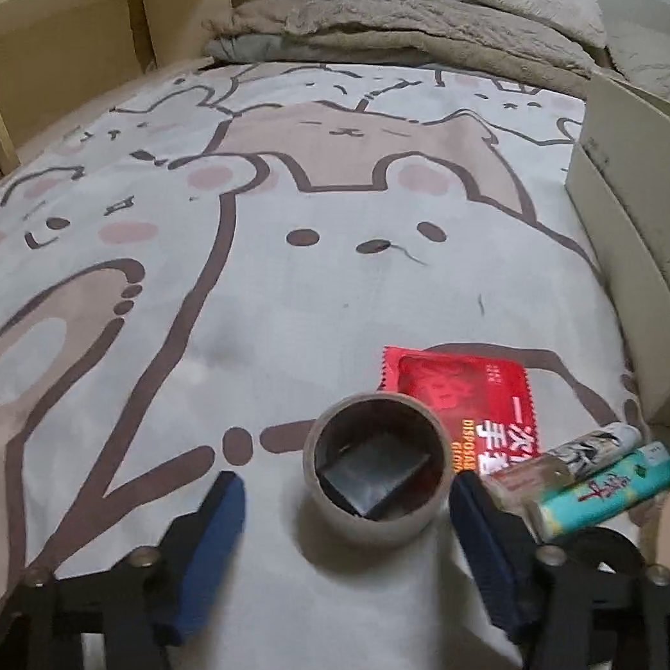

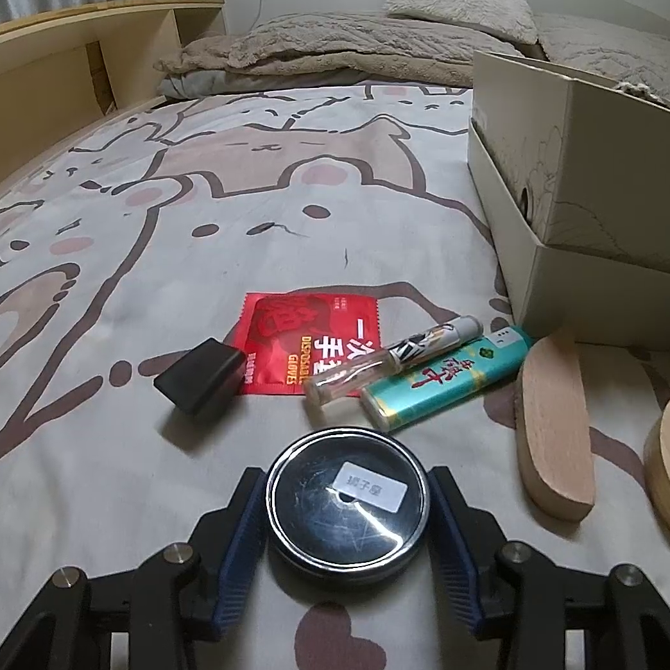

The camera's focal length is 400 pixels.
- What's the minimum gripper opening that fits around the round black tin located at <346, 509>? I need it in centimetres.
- 4.5 centimeters
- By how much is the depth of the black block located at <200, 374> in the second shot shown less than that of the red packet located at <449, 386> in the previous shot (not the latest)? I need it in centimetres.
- 2.1 centimeters
